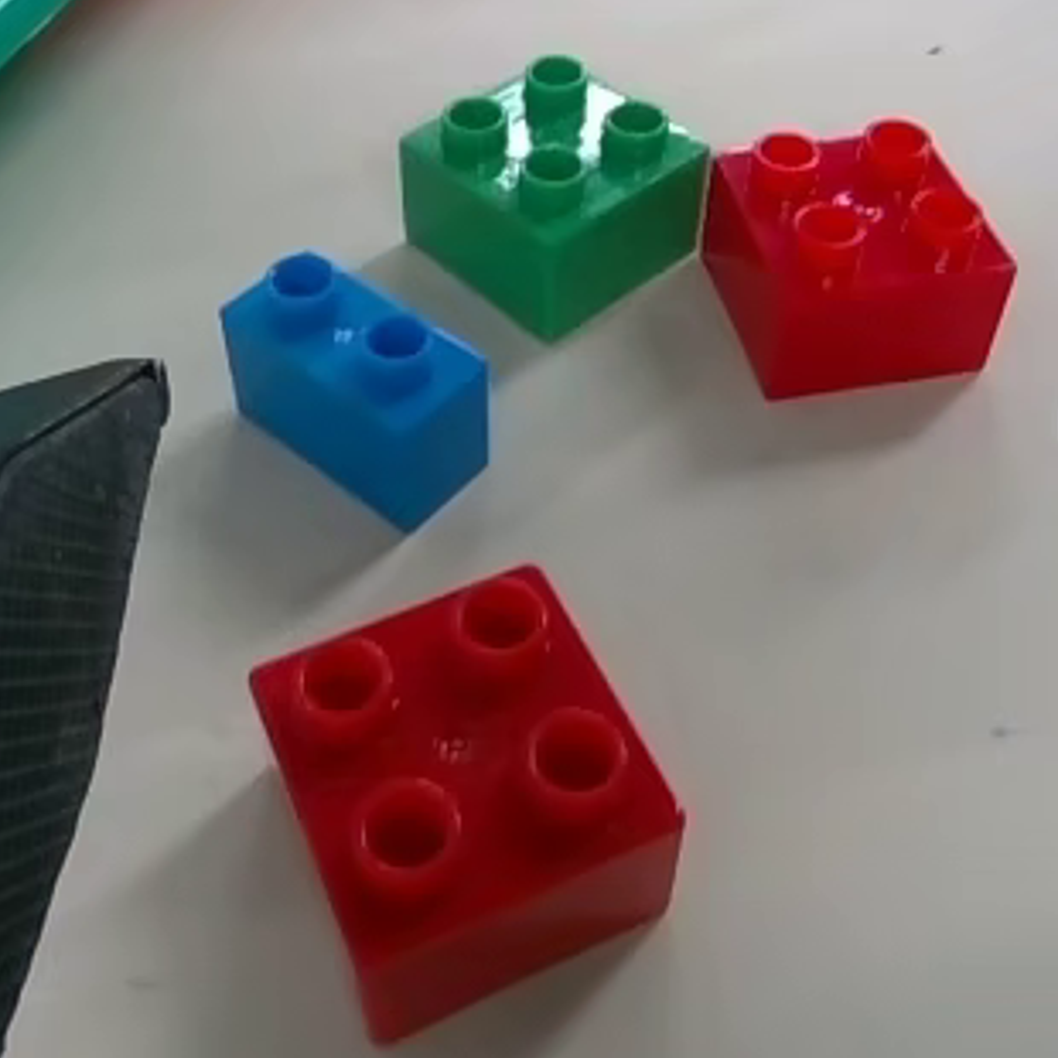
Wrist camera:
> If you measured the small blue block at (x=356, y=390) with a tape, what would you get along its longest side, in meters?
0.038 meters.
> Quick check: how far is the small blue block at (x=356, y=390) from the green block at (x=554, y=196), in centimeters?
Estimated: 4.2 centimeters.
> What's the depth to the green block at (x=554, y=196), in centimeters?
Depth: 18.6 centimeters.
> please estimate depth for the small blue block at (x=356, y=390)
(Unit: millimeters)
Roughly 164 millimeters from the viewpoint.
